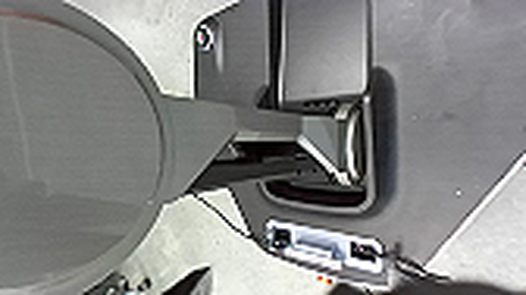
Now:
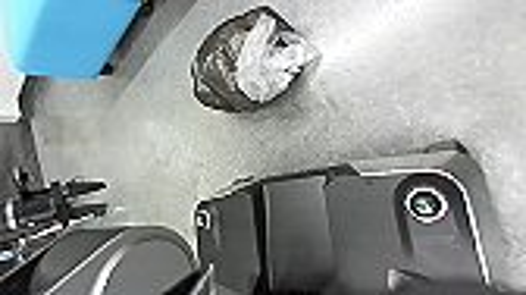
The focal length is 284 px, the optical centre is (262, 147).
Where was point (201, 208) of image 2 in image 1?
[201, 27]
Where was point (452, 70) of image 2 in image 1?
out of view
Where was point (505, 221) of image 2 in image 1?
out of view
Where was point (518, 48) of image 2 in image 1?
out of view
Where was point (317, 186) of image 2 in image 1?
out of view
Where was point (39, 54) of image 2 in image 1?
out of view
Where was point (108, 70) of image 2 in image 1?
out of view
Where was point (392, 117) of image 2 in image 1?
out of view
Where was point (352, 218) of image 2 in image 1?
out of view
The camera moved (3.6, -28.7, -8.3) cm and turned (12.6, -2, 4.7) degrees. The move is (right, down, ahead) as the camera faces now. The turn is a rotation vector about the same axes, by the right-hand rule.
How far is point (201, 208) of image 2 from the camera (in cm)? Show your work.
Match in image 1: (201, 27)
Lens distortion: small
Corrected for the turn = (201, 27) rotated by (-12.6, 2, -4.7) degrees = (208, 100)
Disparity in y = 100 - 208 = -108 px
Pixels from centre = 100 - 147 = -47 px
Depth = (focal length · move down - pixels from centre · move ahead) / disparity = (284 · (-28.7) - (-47) · (-8.3)) / (-108) = (-8150.8 - 390.1) / (-108) = -8540.9 / (-108) = 79.1 cm
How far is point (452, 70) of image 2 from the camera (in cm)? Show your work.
Match in image 1: out of view, so can't triangulate
Estimated depth ≈ 64.4 cm
